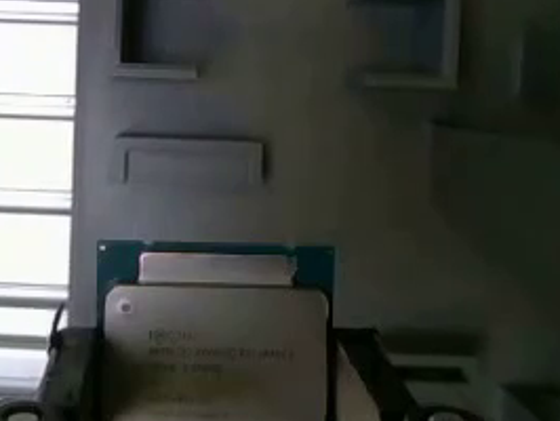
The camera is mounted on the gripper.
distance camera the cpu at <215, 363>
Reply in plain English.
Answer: 6.4 inches or so.
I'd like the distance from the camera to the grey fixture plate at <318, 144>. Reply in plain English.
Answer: I'd say 13.5 inches.
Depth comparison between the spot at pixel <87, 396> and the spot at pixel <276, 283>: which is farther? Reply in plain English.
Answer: It's the spot at pixel <276, 283>.
